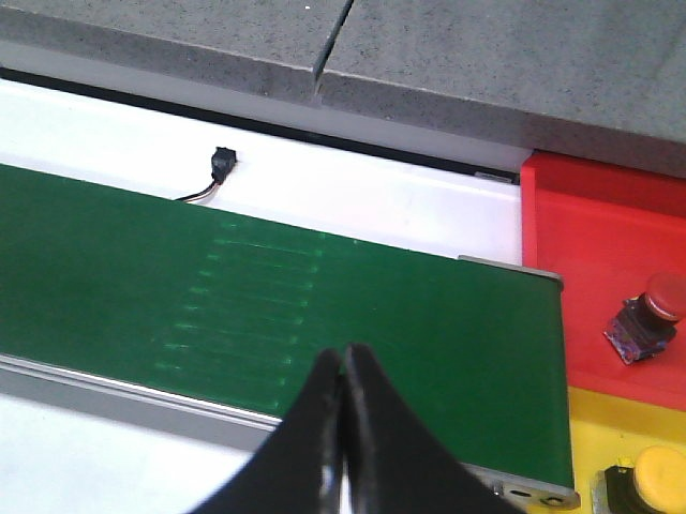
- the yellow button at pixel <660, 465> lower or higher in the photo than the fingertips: lower
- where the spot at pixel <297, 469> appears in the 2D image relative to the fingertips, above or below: below
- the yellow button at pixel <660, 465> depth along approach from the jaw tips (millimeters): 145
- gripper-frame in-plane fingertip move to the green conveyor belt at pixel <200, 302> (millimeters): left: 98 / down: 91
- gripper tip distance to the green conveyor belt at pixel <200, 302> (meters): 0.26
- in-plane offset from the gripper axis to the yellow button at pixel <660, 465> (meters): right: 0.18 / down: 0.16
